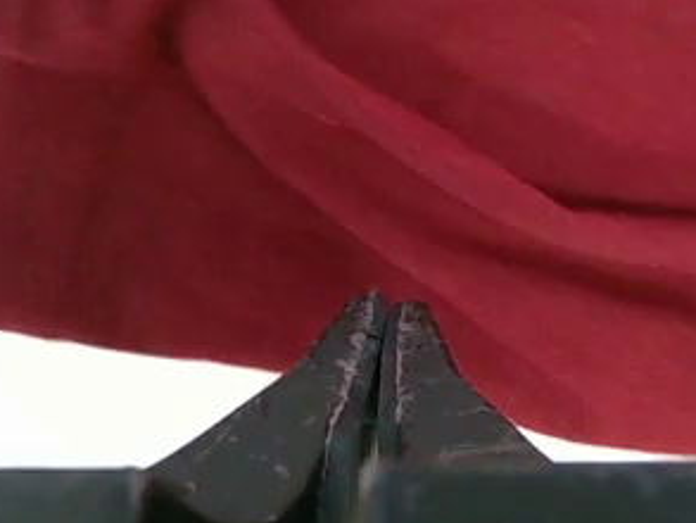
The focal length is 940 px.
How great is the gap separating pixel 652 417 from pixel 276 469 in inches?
4.80

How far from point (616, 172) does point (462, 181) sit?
31 mm

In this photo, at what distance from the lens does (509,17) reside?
0.542 feet

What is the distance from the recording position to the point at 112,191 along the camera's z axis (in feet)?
0.58

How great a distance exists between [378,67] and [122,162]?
50 mm

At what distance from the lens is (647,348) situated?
0.592ft

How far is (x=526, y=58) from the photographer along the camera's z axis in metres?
0.17

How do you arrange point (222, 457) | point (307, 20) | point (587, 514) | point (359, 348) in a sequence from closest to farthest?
point (587, 514), point (222, 457), point (359, 348), point (307, 20)

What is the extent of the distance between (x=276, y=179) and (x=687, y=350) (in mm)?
87

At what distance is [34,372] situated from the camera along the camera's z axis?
0.19m

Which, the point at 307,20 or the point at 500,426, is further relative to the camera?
the point at 307,20

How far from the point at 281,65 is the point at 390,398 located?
0.262 ft

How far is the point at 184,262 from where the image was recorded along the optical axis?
18.0cm

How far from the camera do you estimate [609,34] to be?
0.545 feet

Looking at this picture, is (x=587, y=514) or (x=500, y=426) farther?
(x=500, y=426)

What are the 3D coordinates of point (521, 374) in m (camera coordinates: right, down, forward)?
(0.034, 0.022, 0.181)

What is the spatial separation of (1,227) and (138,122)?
0.03 metres

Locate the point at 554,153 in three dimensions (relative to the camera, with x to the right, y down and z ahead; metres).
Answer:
(0.039, -0.020, 0.172)

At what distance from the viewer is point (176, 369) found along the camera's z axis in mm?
188

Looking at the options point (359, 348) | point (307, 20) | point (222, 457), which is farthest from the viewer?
point (307, 20)

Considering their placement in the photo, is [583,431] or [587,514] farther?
[583,431]

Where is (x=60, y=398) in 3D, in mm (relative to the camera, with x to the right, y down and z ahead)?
(-56, 27, 190)

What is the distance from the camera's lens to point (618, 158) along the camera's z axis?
173 millimetres
